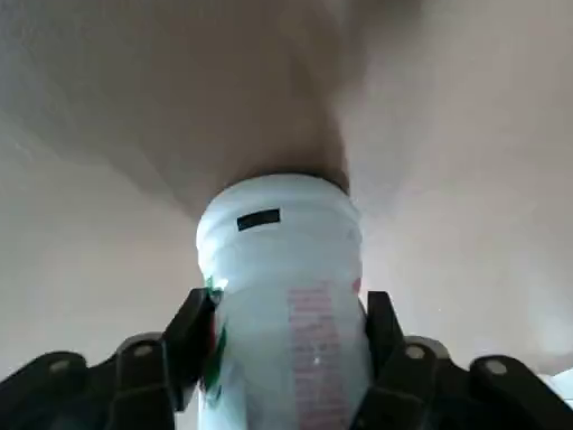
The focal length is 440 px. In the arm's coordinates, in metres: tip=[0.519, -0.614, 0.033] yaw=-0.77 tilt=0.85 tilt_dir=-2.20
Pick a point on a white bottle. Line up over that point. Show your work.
White bottle: pixel (280, 236)
Spot straight below the gripper: (281, 218)
Gap right in the image ≈ 0.000 m
Gap up in the image ≈ 0.030 m, after correcting for the viewing angle (in raw pixels, the point is below the landing spot)
Image right, in the arm's axes = (cos(yaw), sin(yaw)) = (cos(-0.77), sin(-0.77)) = (0.718, -0.696)
Image up, in the arm's axes = (-sin(yaw), cos(yaw)) = (0.696, 0.718)
Move = gap right × image right + gap up × image up = 0.000 × (0.718, -0.696) + 0.030 × (0.696, 0.718) = (0.021, 0.022) m
Goal = tip + move = (0.519, -0.614) + (0.021, 0.022) = (0.540, -0.592) m
Length of the move = √(0.021² + 0.022²) = 0.030 m
Already lined up (within 0.02 m)? 0.030 ≥ 0.02, so no
